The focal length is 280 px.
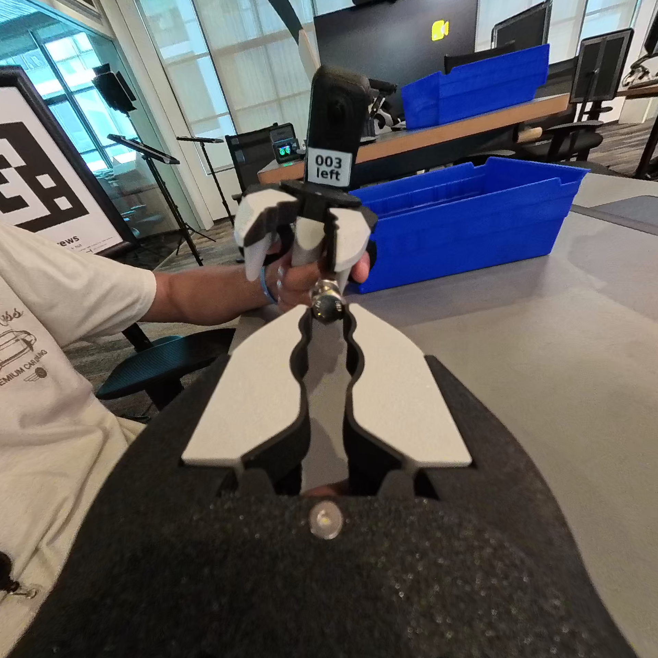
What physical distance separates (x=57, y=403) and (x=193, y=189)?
496.2 cm

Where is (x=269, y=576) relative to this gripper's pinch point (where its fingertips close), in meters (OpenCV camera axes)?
(-0.009, 0.048, -0.101)

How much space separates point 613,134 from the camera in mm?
3842

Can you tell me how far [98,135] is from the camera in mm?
3753

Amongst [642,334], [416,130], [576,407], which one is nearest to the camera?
[576,407]

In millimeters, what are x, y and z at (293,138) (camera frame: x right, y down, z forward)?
(-104, -564, 817)

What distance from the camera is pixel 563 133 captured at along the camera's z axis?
1.34 m

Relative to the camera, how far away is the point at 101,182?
3.77 metres

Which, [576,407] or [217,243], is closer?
[576,407]

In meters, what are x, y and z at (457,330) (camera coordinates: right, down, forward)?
(0.139, 0.002, 0.298)

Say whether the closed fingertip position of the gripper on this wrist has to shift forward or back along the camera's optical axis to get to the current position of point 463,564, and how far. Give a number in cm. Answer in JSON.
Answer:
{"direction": "back", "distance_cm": 9.9}

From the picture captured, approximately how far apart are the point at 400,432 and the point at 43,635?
0.07 metres

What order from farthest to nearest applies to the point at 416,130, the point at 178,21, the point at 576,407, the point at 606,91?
the point at 178,21
the point at 606,91
the point at 416,130
the point at 576,407

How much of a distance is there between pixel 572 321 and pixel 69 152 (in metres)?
0.83

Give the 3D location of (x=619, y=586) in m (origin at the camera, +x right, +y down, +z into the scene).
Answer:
(0.138, 0.122, 0.131)

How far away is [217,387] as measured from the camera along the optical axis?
81 mm

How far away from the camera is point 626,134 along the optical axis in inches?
145.79

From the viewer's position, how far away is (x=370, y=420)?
0.236 ft

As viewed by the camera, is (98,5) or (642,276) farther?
(98,5)

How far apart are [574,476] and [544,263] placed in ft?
0.98

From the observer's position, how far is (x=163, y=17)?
3.53 m

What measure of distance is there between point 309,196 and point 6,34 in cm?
536.9

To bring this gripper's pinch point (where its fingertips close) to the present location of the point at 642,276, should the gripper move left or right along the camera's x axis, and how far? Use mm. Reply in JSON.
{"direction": "right", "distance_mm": 348}

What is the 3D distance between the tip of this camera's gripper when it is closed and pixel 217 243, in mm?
4087

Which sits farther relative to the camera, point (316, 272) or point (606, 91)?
point (606, 91)

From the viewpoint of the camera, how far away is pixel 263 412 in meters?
0.07

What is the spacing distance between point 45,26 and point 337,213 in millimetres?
5339
